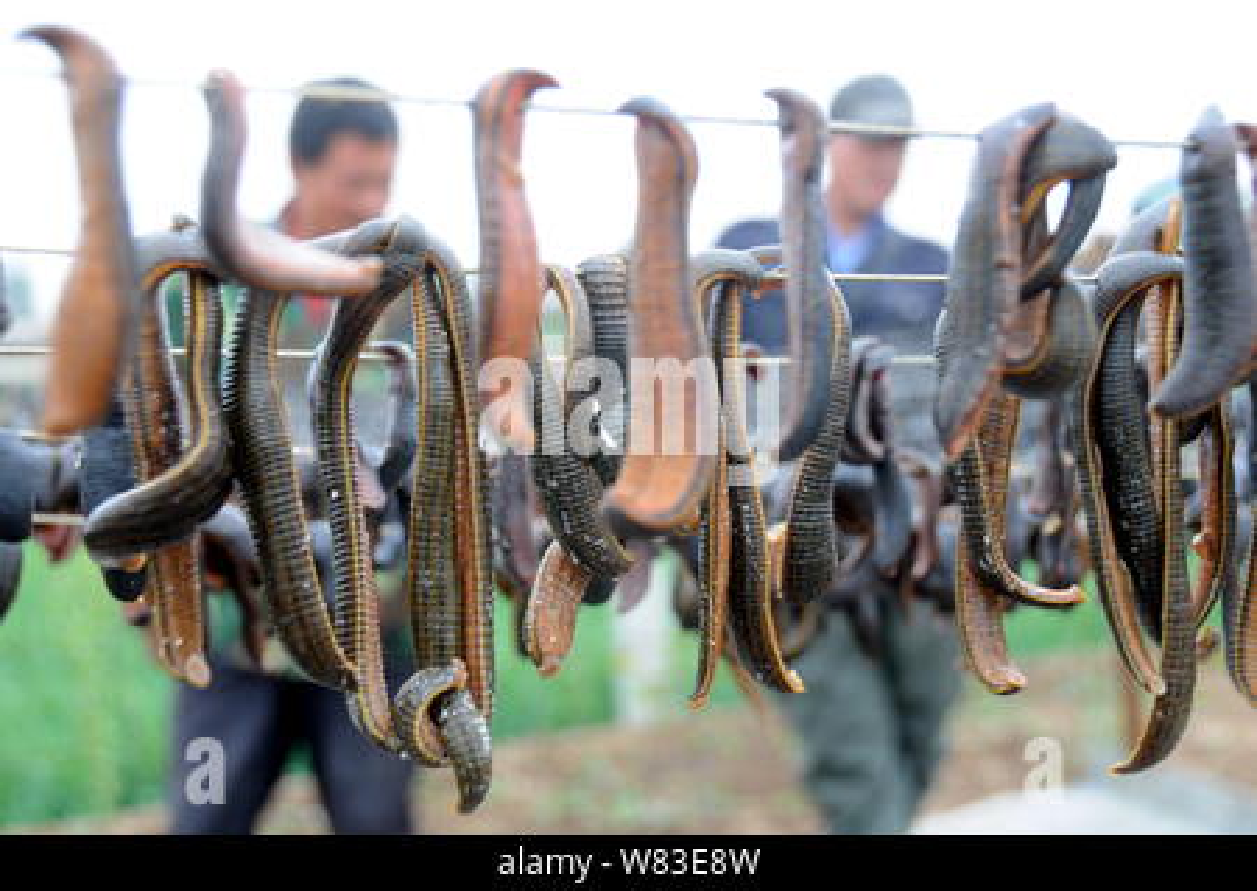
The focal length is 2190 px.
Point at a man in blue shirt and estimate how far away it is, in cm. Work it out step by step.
Pixel: (914, 646)
Endpoints: (864, 82), (875, 830)
Span in pixels = √((875 − 864)² + (830 − 82)²) = 748 px
Actual span ≈ 143.2 cm
Distance from the camera = focal length × actual span ÷ span in pixels = 2190 × 143.2 ÷ 748 = 419.3 cm
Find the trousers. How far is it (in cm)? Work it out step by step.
Pixel: (269, 747)
Endpoints: (174, 730), (409, 789)
Span in pixels = √((409 − 174)² + (789 − 730)²) = 242 px
Actual span ≈ 40.6 cm
Distance from the camera = focal length × actual span ÷ span in pixels = 2190 × 40.6 ÷ 242 = 367.4 cm
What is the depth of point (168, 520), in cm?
236.7
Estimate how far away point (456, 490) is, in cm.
244.8
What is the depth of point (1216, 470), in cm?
260.8
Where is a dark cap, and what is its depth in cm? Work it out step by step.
Pixel: (872, 101)
Endpoints: (833, 101), (912, 104)
Span in pixels = √((912 − 833)² + (104 − 101)²) = 79 px
Actual span ≈ 14.4 cm
Distance from the camera = focal length × actual span ÷ span in pixels = 2190 × 14.4 ÷ 79 = 399.2 cm
